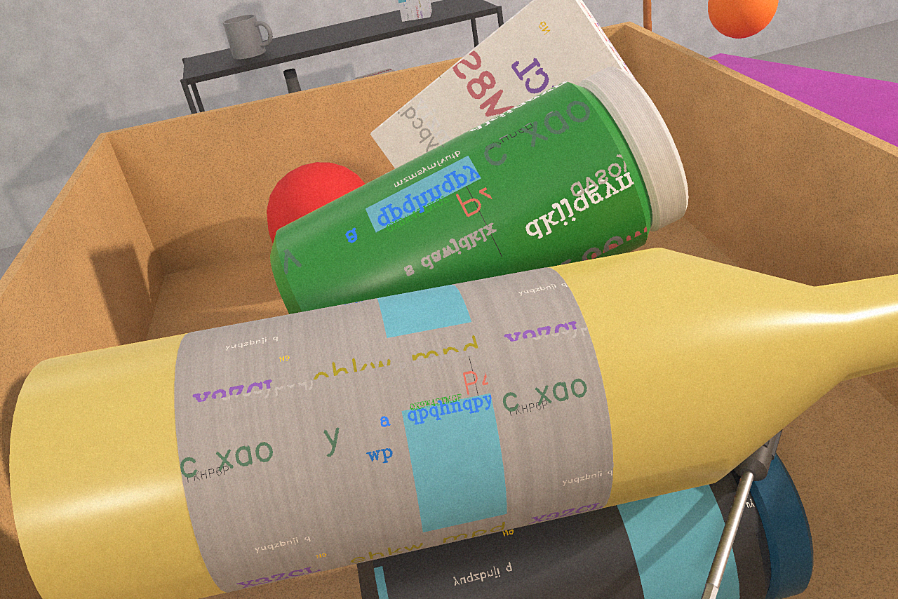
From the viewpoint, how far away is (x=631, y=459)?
20.6 centimetres

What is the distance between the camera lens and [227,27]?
168.7 cm

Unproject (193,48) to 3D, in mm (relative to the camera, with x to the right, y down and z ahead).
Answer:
(-839, -825, 2493)

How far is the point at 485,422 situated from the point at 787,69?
0.730 metres

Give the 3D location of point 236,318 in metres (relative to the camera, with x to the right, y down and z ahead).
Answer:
(-0.147, 0.013, 0.524)

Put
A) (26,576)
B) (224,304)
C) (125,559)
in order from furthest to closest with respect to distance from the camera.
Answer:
(224,304), (26,576), (125,559)

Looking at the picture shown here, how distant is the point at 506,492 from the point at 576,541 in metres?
0.054

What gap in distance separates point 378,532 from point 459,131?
0.234m

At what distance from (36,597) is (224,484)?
7.21 inches

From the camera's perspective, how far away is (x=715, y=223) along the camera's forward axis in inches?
19.54

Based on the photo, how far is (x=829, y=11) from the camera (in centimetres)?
309.0

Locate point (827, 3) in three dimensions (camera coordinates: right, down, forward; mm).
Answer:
(1533, -1200, 3069)

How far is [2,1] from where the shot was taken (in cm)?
228.3

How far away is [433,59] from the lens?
2.730 meters

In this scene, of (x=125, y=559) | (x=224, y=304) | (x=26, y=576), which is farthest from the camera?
(x=224, y=304)

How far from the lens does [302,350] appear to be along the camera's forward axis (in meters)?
0.203

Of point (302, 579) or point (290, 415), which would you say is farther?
point (302, 579)

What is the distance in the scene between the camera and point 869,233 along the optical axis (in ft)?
1.130

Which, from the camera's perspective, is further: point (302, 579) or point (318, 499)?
point (302, 579)

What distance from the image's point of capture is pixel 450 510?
20.2 centimetres

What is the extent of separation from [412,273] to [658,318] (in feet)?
0.312

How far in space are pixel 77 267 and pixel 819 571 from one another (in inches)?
15.75
